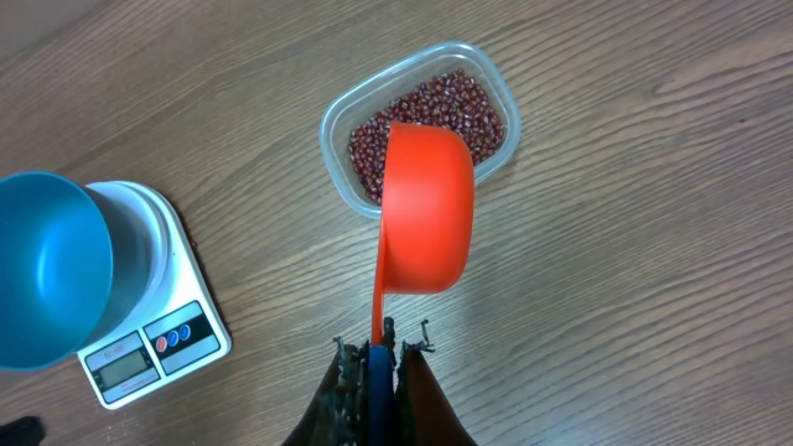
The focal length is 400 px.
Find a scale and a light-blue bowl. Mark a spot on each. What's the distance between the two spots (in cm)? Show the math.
Scale: pixel (169, 340), depth ≈ 40.1 cm
Light-blue bowl: pixel (72, 245), depth ≈ 40.3 cm
Gap in the image plane ≈ 13.7 cm
Depth gap = 40.3 - 40.1 = 0.2 cm
Straight-line distance = sqrt(gap in the image plane^2 + depth gap^2) = sqrt(13.7^2 + 0.2^2) = 13.7 cm
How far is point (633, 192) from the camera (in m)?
0.368
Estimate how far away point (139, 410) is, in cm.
42.0
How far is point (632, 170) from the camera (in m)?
0.370
